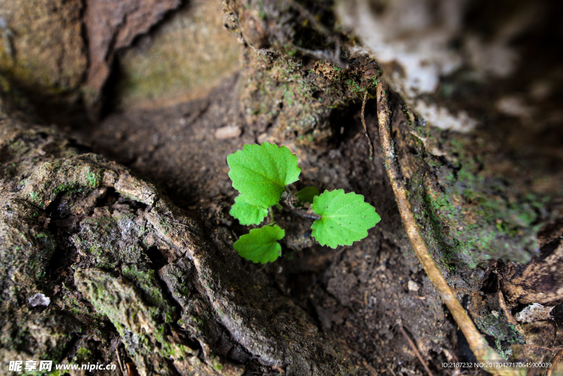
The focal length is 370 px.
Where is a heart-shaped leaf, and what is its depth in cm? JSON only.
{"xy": [342, 218], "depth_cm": 15.1}
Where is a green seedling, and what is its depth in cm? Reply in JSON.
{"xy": [272, 190], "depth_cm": 14.9}
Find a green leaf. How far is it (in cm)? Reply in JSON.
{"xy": [263, 172], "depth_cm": 14.9}
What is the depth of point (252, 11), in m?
0.118
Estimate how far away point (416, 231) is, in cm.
14.4
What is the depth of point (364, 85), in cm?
14.6
